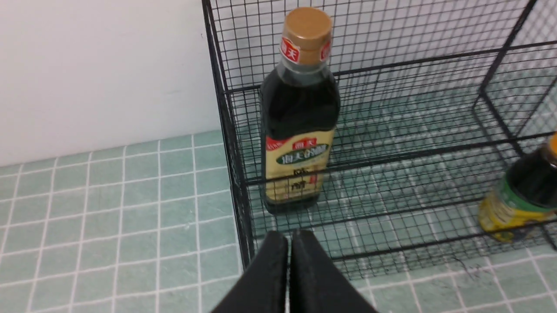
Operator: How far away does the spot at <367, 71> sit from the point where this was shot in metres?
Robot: Roughly 0.511 m.
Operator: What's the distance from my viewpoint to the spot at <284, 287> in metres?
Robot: Roughly 0.087 m.
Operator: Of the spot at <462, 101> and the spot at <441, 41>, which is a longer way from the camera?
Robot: The spot at <462, 101>.
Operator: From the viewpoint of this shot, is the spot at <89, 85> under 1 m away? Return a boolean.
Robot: True
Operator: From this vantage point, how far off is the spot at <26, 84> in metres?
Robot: Roughly 0.447 m.
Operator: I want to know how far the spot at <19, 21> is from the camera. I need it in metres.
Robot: Roughly 0.382 m.
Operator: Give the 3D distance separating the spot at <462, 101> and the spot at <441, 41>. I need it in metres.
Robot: Roughly 0.123 m.
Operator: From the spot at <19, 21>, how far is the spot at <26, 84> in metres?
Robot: Roughly 0.089 m.
